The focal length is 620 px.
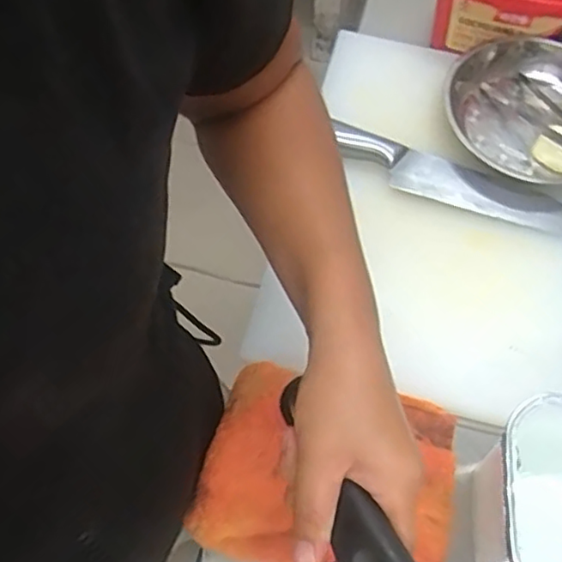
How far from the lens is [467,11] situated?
57.7 cm

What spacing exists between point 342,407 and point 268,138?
0.160m

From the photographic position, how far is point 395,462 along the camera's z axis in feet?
0.915

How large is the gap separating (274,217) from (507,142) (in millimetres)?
306

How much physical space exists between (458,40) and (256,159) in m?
0.346

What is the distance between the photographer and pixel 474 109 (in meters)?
0.582

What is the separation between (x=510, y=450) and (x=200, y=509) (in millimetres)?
213

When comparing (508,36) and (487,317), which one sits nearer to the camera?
(487,317)

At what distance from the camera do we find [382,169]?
1.756ft

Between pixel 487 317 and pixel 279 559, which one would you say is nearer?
pixel 279 559

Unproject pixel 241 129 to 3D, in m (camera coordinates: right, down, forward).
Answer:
(-0.021, -0.084, 0.360)

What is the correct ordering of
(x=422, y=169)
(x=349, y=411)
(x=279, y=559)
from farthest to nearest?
(x=422, y=169)
(x=279, y=559)
(x=349, y=411)

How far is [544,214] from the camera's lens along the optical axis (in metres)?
0.521

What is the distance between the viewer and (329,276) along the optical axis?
1.070ft

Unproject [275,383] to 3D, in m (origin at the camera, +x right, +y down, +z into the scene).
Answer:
(-0.003, 0.076, 0.445)

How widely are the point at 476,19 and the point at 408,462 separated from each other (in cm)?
45.5

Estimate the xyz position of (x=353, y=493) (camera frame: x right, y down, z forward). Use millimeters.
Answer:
(34, 100, 280)

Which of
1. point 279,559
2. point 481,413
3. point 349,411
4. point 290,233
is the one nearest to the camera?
point 349,411

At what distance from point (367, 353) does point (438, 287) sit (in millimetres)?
210

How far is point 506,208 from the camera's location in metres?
0.521

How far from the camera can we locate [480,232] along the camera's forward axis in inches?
19.93

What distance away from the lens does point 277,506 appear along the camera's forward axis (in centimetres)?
41.0
